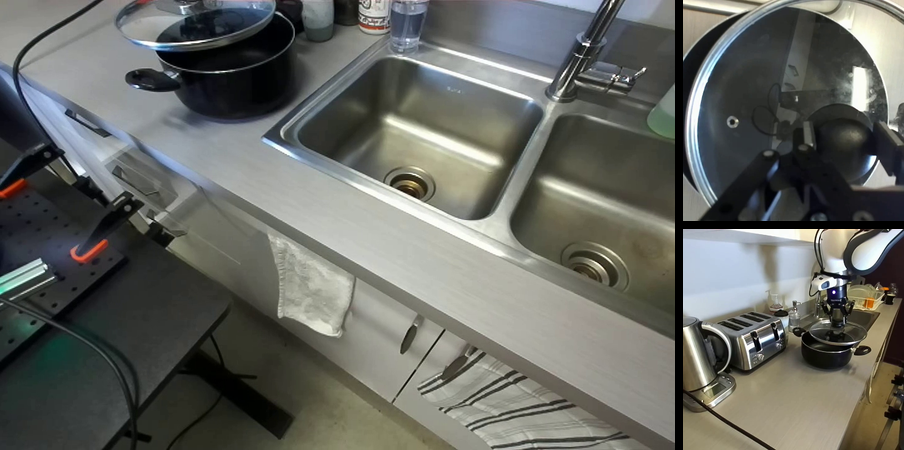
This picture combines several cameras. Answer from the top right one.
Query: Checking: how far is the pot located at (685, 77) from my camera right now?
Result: It's about 24.7 cm away.
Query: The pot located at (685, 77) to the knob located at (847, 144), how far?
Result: 18.9 cm
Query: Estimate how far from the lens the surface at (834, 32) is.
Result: I'd estimate 20.0 cm.
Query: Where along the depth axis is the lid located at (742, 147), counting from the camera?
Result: 20.9 cm.
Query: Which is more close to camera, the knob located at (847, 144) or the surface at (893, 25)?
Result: Pretty sure it's the knob located at (847, 144).
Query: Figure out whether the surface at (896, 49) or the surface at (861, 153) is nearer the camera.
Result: The surface at (861, 153) is closest.
